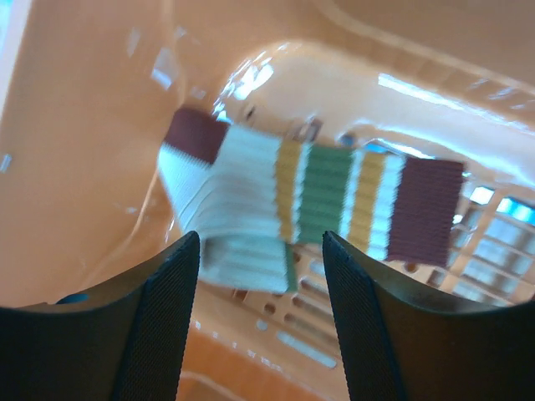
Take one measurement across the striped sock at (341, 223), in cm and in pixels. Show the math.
Actual size ≈ 19.2 cm
Edges: (166, 189), (448, 245)
Size in pixels = sqrt((448 - 166)^2 + (245 - 189)^2) = 288 px
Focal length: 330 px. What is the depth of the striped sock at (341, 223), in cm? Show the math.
Distance = focal length * actual size / size in pixels = 330 * 19.2 / 288 = 22.0 cm
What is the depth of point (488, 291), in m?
0.220
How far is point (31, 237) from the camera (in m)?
0.153
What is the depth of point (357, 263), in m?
0.103
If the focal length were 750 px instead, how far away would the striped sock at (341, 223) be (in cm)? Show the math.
Distance = focal length * actual size / size in pixels = 750 * 19.2 / 288 = 50.0 cm
